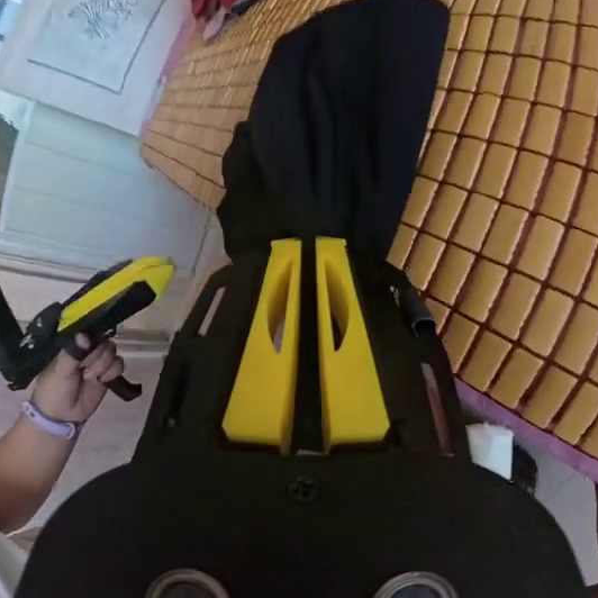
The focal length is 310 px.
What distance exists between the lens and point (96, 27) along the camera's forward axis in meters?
0.580

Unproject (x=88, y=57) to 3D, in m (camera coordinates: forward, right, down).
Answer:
(0.624, -0.646, -0.679)

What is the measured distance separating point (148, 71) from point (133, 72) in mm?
51

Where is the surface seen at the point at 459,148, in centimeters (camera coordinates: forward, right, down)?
(16.5, 10.1, -9.0)

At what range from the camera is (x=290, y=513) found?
0.048 metres

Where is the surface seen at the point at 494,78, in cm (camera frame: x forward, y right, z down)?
(14.4, 12.8, -13.6)

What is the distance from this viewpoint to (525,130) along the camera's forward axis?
137 millimetres

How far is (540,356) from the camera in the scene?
13.6 centimetres

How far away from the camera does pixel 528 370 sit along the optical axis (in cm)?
14.0

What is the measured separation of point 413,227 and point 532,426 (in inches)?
5.41

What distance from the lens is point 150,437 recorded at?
6.1cm

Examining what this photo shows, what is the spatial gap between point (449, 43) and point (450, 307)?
0.190m

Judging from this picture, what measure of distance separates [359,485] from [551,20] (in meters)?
0.270

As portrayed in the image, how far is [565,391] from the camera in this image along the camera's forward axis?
0.125 metres

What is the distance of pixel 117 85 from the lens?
2.358 ft

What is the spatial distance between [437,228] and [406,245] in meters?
0.023

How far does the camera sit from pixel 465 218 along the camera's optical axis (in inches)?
6.51
